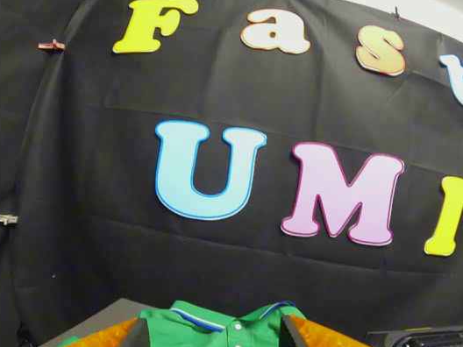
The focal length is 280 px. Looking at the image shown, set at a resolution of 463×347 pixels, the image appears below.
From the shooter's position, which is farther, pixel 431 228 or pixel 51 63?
pixel 51 63

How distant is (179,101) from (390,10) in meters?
1.080

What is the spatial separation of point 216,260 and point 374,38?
111.4 centimetres

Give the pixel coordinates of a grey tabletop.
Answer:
(107,315)

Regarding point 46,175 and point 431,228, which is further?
point 46,175

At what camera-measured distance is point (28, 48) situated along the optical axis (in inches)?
29.14

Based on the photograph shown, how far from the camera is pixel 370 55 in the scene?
0.877 m

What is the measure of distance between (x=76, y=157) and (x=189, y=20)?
0.736 meters

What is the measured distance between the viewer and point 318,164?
2.729 ft

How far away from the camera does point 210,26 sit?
0.935m

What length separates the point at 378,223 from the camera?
78.8 centimetres

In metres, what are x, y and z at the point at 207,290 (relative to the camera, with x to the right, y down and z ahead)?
(-0.074, 0.421, 0.816)

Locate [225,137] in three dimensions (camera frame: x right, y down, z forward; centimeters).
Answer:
(-2.0, -13.0, 87.1)

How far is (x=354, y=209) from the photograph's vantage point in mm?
805

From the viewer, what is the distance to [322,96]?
0.865 m

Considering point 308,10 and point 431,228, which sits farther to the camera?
point 308,10

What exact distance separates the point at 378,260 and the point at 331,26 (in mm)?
987

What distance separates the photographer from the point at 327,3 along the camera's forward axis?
92.2 centimetres
